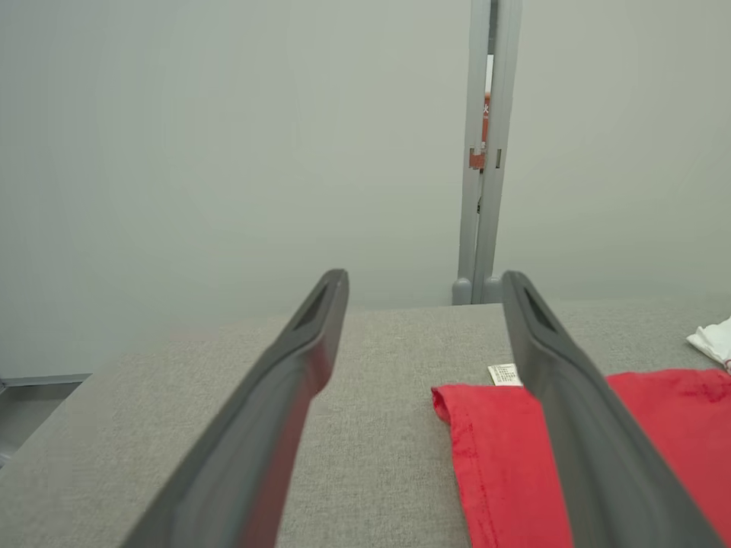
Seen from the camera, the spot at pixel column 438, row 422 lies at a depth of 280 mm.
From the lens, the spot at pixel column 427, row 172 is about 656 mm away.
From the look of it, the spot at pixel column 65, row 419 is 347 mm from the camera.
From where the picture was taken, the spot at pixel column 89, row 428 is about 328 mm away.
Of the spot at pixel column 327, row 340 and the spot at pixel column 43, row 72, the more remote from the camera is the spot at pixel column 43, row 72.
From the viewpoint of this photo, the spot at pixel column 363, row 254 is 730 mm away.
Going straight from the spot at pixel column 427, row 172 to the spot at pixel column 363, row 254 covers 199 mm.
